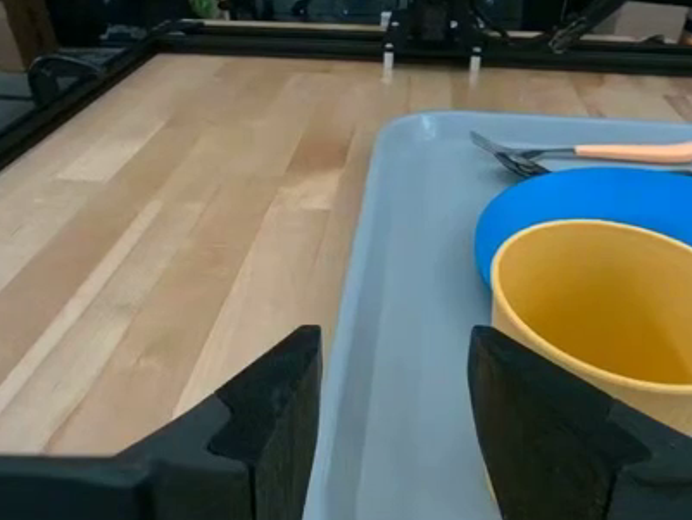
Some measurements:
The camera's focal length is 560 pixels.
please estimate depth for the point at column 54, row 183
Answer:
In camera coordinates, the point at column 54, row 183 has a depth of 450 mm.
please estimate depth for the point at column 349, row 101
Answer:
In camera coordinates, the point at column 349, row 101 has a depth of 595 mm.
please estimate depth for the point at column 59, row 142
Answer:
In camera coordinates, the point at column 59, row 142 has a depth of 517 mm.
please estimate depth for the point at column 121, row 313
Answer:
In camera coordinates, the point at column 121, row 313 has a depth of 320 mm.
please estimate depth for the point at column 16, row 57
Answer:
In camera coordinates, the point at column 16, row 57 has a depth of 3510 mm.
